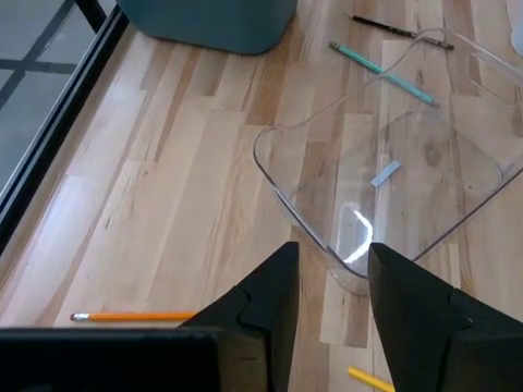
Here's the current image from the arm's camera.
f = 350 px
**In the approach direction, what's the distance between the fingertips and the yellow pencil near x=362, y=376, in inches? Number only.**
5.7

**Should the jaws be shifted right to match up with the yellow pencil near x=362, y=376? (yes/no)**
Yes

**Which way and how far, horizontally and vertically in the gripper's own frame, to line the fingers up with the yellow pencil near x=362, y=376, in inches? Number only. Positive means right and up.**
(1.5, -7.9)

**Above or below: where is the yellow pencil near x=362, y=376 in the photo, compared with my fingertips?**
Below

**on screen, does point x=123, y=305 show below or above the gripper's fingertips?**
Below

